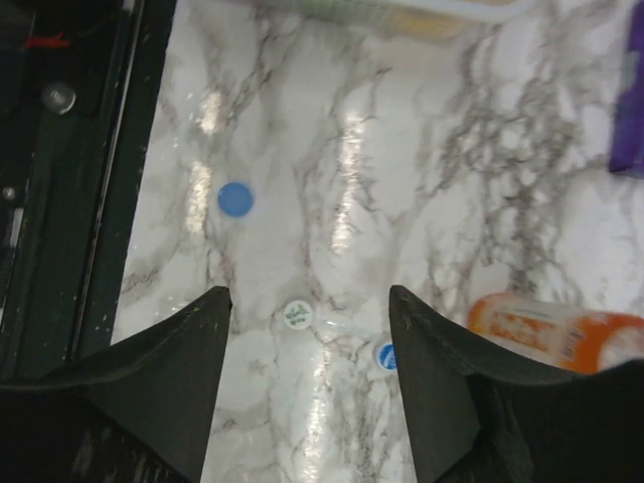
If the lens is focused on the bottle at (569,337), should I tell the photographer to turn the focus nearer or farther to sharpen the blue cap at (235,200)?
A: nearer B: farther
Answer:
B
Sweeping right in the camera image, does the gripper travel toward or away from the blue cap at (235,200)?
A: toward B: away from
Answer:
B
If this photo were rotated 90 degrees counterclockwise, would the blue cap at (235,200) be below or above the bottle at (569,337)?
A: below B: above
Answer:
A
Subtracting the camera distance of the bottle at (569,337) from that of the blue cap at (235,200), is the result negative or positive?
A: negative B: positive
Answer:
B
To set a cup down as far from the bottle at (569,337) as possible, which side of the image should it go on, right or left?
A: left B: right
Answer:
A
